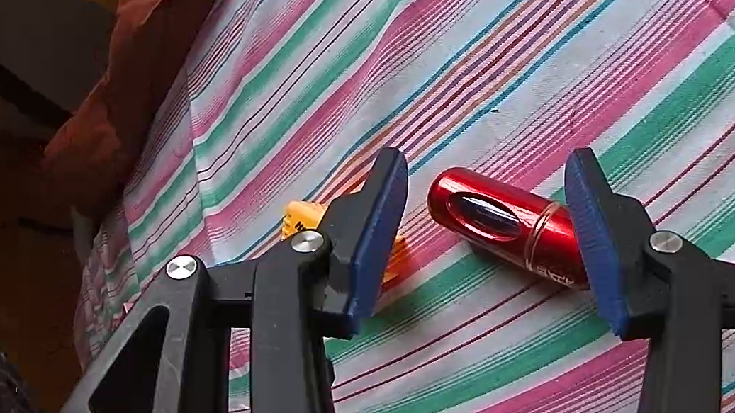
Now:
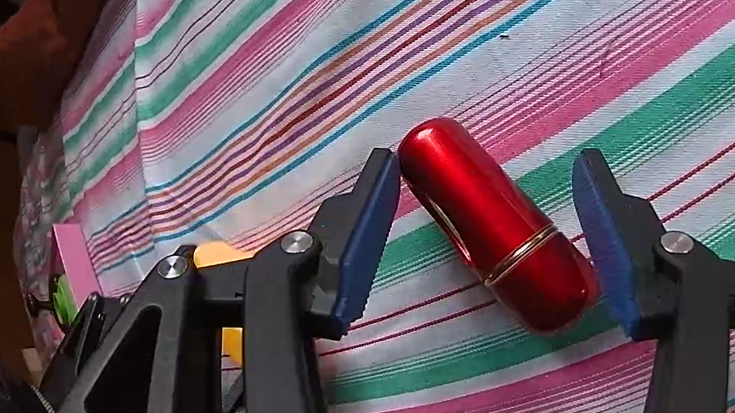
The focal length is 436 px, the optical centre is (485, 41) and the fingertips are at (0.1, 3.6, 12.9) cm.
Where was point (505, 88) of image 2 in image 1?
[499, 151]
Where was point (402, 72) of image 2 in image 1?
[420, 148]
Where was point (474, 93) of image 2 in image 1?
[476, 158]
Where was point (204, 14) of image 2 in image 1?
[255, 114]
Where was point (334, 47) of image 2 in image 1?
[365, 134]
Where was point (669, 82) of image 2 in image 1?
[625, 129]
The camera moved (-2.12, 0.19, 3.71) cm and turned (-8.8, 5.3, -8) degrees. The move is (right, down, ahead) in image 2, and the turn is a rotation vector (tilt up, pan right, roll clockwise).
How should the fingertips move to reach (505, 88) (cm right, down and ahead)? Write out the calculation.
Match in image 1: (499, 151)
Lens distortion: small
Without the rotation = (499, 151) rotated by (8.8, -5.3, 8) degrees = (448, 80)
Disparity in x = 448 − 505 = -57 px
Pixels from centre = 448 − 485 = -37 px
Depth = (focal length × move right − pixels from centre × move ahead) / disparity = (436 × (-2.12) − (-37) × 3.71) / (-57) = (-924.32 − (-137.27)) / (-57) = -787.05 / (-57) = 13.8 cm
Right of the camera = (x − centre x) × depth / focal length = (505 − 485) × 13.8 / 436 = 0.6 cm
Down from the camera = (y − centre y) × depth / focal length = (88 − 41) × 13.8 / 436 = 1.5 cm
From the fingertips = (right, down, depth) − fingertips = (0.6, 1.5, 13.8) − (0.1, 3.6, 12.9) = (0.5, -2.1, 0.9) cm
If I closed now, would that point be between the fingertips? no
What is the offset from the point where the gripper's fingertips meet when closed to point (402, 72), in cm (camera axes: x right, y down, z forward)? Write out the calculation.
Match in image 1: (420, 148)
Lens distortion: too large to triangulate
Depth by eye ≈ 15.5 cm
Right of the camera = (x − centre x) × depth / focal length = (402 − 485) × 15.5 / 436 = -3.0 cm
Down from the camera = (y − centre y) × depth / focal length = (72 − 41) × 15.5 / 436 = 1.1 cm
From the fingertips = (right, down, depth) − fingertips = (-3.0, 1.1, 15.5) − (0.1, 3.6, 12.9) = (-3.1, -2.5, 2.6) cm
If I closed now, would that point be between the fingertips? no
